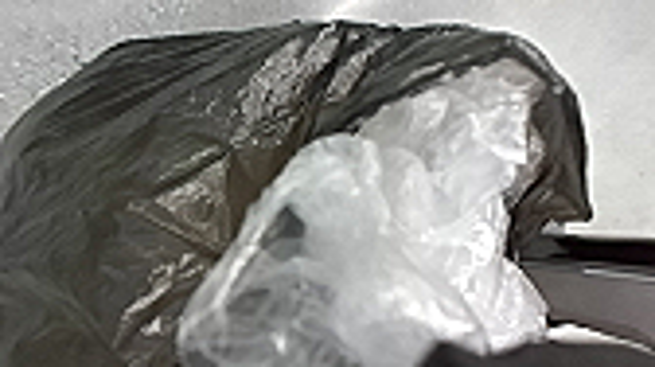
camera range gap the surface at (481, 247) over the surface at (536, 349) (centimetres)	7
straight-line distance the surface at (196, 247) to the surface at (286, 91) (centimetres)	7
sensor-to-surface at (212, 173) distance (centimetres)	14
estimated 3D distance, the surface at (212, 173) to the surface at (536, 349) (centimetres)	12
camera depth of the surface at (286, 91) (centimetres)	14
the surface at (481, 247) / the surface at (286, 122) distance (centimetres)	9
